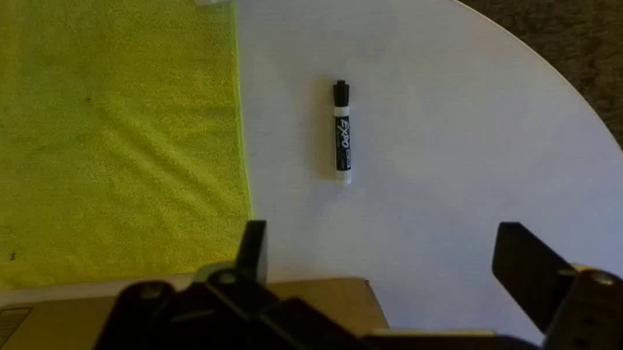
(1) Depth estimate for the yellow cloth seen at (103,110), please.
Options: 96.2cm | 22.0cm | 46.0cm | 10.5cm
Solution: 46.0cm
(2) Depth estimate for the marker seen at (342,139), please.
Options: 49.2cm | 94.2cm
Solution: 49.2cm
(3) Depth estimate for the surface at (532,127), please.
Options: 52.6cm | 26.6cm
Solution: 52.6cm
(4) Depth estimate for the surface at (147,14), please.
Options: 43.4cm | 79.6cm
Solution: 43.4cm
